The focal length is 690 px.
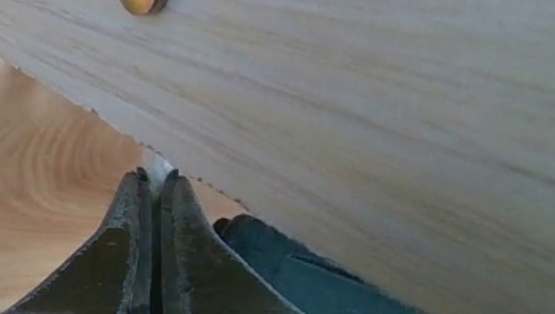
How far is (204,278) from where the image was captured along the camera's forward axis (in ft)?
0.30

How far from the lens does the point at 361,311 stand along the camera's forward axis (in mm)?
133

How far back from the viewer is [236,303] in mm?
82

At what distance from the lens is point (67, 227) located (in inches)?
7.40

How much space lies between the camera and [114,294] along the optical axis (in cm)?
8.2

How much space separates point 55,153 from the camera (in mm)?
179

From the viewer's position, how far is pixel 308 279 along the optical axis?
0.13 meters
